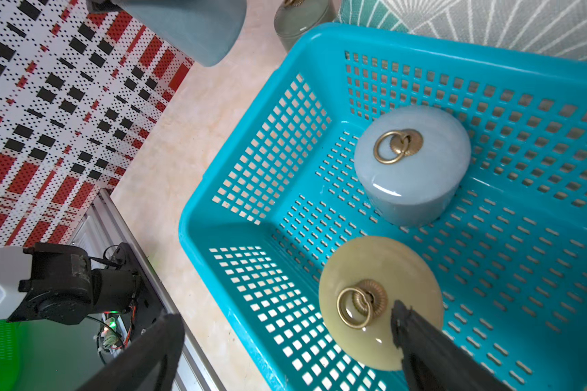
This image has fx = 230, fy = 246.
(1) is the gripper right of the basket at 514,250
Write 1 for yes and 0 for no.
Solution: 0
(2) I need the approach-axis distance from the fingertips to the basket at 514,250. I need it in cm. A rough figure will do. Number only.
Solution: 10
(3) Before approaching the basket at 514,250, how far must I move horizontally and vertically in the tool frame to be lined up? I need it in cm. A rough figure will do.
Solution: 20 to the right and 4 down
